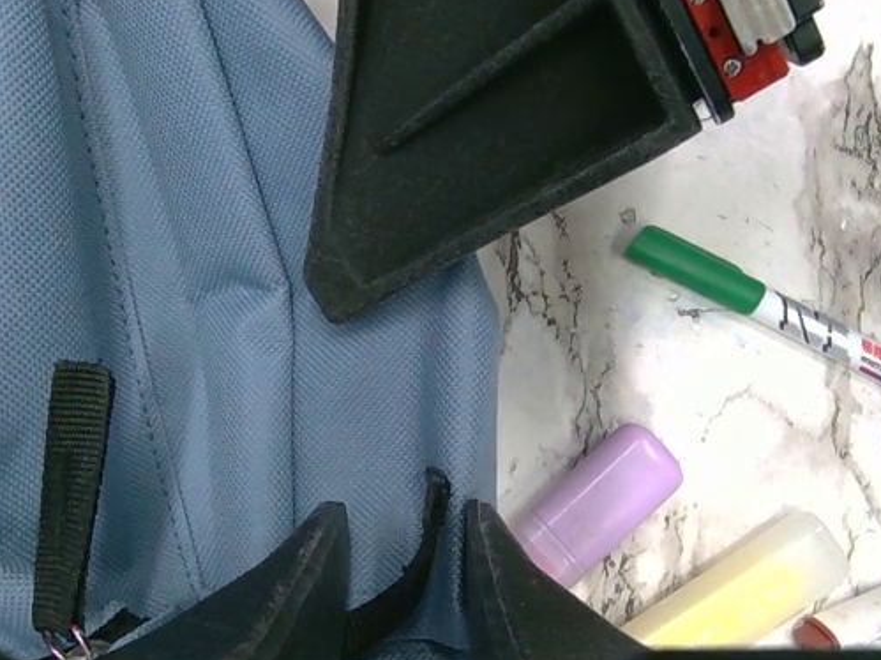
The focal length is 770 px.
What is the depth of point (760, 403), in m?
0.23
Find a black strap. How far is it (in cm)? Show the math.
Location: (83, 380)
Edges: (51, 650), (85, 364)
Size in pixels = sqrt((85 - 51)^2 + (650 - 364)^2) = 288 px
True size: about 5.1 cm
Distance from the camera = focal length * true size / size in pixels = 770 * 5.1 / 288 = 13.6 cm
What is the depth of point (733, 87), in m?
0.10
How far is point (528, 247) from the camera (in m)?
0.23
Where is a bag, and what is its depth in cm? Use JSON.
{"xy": [99, 604], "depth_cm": 14.8}
